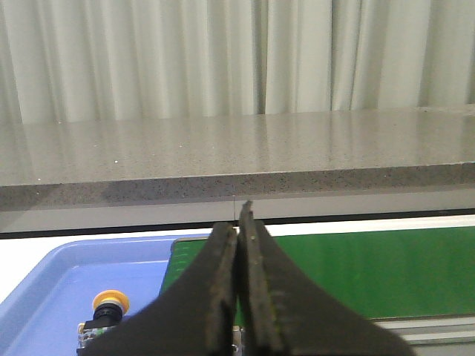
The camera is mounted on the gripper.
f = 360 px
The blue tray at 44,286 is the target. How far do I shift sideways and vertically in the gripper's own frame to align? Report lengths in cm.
To center the blue tray at 44,286 on the tool axis, the gripper moves 23.5 centimetres to the left and 23.2 centimetres down.

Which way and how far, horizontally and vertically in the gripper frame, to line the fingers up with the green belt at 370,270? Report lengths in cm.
Aligning the claw with the green belt at 370,270 in gripper coordinates takes 13.5 centimetres to the right and 15.6 centimetres down.

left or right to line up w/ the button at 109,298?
To center on the button at 109,298, the arm must translate left.

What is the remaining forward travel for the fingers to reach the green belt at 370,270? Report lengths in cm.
Ignoring sideways offset, the green belt at 370,270 is ahead of the fingertips along the gripper's pointing direction by 20.6 centimetres.

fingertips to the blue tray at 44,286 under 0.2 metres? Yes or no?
No

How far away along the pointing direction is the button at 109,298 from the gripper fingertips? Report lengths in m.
Along where the gripper points, the separation between its tips and the button at 109,298 is 0.226 metres.

